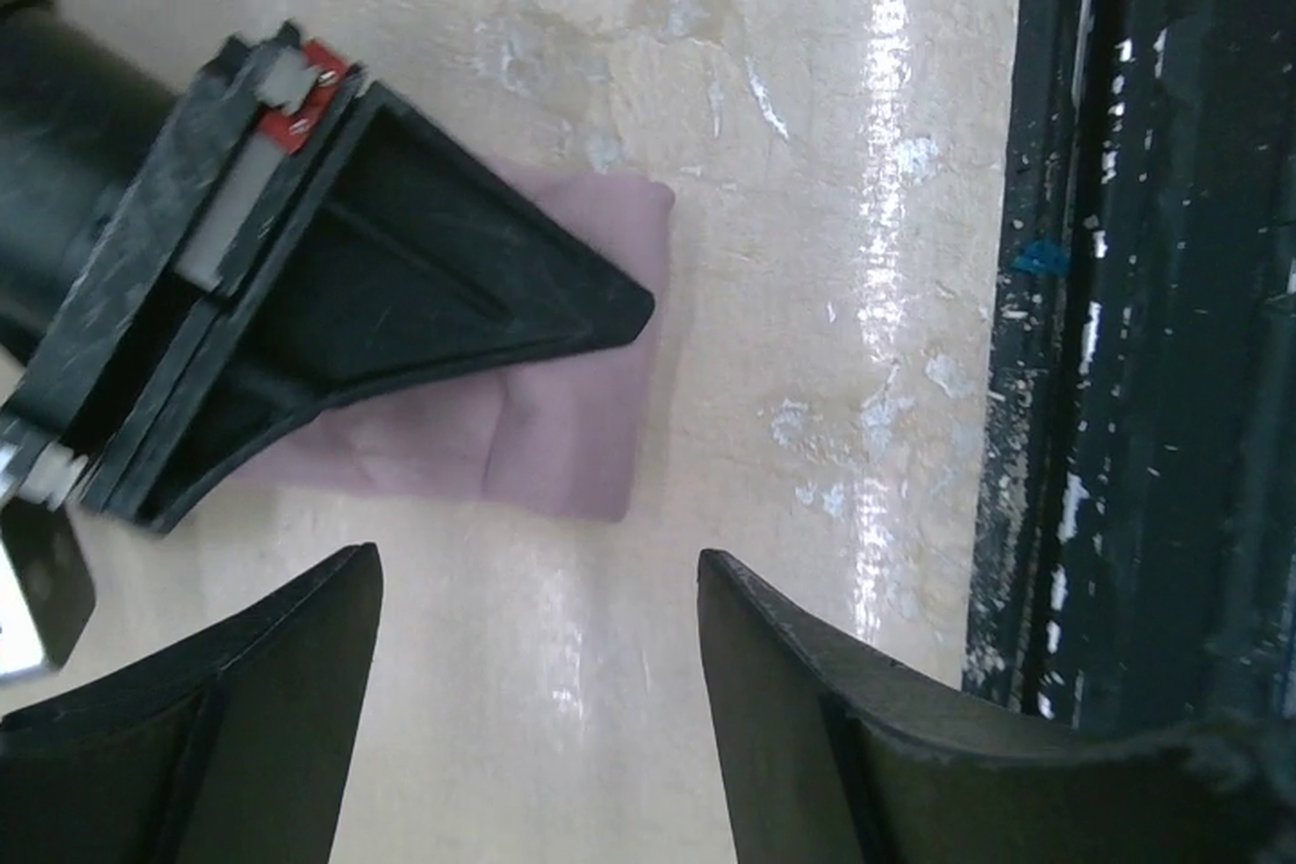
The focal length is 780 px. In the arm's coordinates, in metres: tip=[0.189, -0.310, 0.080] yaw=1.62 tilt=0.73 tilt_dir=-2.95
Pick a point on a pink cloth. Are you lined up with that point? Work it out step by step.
Pink cloth: at (519, 436)
Going straight down, the gripper lands at: (579, 492)
Offset right in the image ≈ -0.016 m
Offset up in the image ≈ 0.015 m
Image right, in the arm's axes = (cos(yaw), sin(yaw)) = (cos(1.62), sin(1.62)) = (-0.049, 0.999)
Image up, in the arm's axes = (-sin(yaw), cos(yaw)) = (-0.999, -0.049)
Move = offset right · image right + offset up · image up = -0.016 · (-0.049, 0.999) + 0.015 · (-0.999, -0.049) = (-0.014, -0.017) m
Goal = tip + move = (0.189, -0.310) + (-0.014, -0.017) = (0.175, -0.327) m
Distance to move = √((-0.014)² + (-0.017)²) = 0.022 m
Lined up (within 0.02 m)? 0.022 ≥ 0.02, so no
